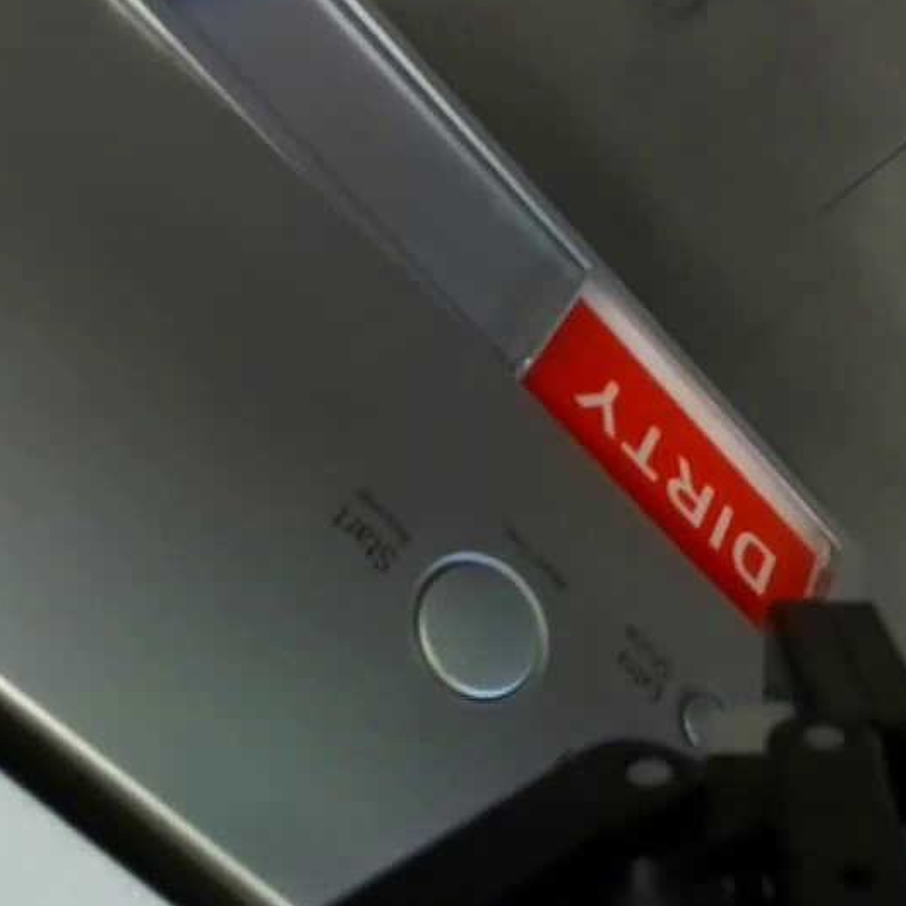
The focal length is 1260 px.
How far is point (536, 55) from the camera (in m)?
0.857
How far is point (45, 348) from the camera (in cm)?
16.0
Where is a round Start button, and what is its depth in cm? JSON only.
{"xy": [478, 625], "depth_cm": 18.4}
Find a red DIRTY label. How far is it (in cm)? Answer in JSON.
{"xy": [682, 461], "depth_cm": 24.5}
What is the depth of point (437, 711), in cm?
17.5
